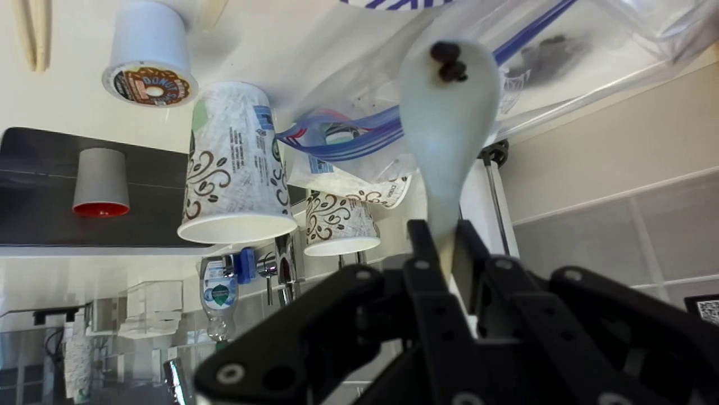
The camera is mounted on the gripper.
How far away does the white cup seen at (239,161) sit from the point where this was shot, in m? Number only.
0.300
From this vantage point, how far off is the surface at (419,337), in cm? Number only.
8.8
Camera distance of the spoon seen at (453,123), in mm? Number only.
150
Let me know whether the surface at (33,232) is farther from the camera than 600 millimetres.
Yes.
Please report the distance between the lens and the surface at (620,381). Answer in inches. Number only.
2.9
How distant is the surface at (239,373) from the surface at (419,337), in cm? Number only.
3.8
